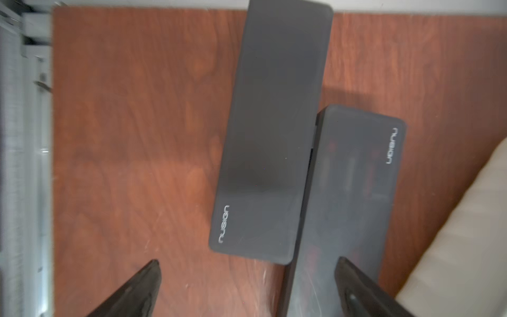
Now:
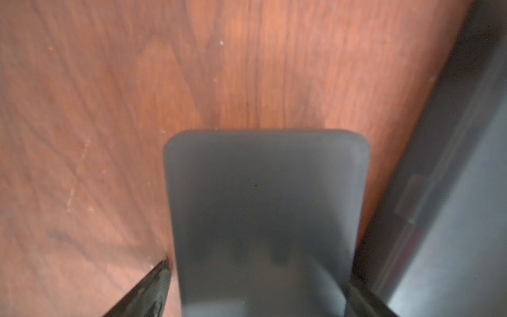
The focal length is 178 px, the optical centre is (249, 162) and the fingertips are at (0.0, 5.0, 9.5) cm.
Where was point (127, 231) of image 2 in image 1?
[174, 262]
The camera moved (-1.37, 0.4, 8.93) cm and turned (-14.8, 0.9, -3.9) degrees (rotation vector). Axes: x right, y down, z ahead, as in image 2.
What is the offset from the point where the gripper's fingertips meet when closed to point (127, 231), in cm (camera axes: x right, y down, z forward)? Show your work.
Match in image 1: (174, 262)
Lens distortion: small
Without the rotation = (174, 262) rotated by (14.8, -0.9, 3.9) degrees = (174, 204)
Parallax in x = 174 − 127 = 47 px
Pixels from centre = 174 − 249 = -75 px
Depth = (focal length × move right − pixels from centre × move ahead) ÷ parallax = (178 × (-1.37) − (-75) × 8.93) ÷ 47 = (-243.86 − (-669.75)) ÷ 47 = 425.89 ÷ 47 = 9.1 cm
Right of the camera ≈ -6.2 cm
Down from the camera ≈ 3.3 cm
From the fingertips = (right, down, depth) − fingertips = (-6.2, 3.3, 9.1) − (0.0, 5.0, 9.5) = (-6.2, -1.7, -0.4) cm
Between the fingers? no
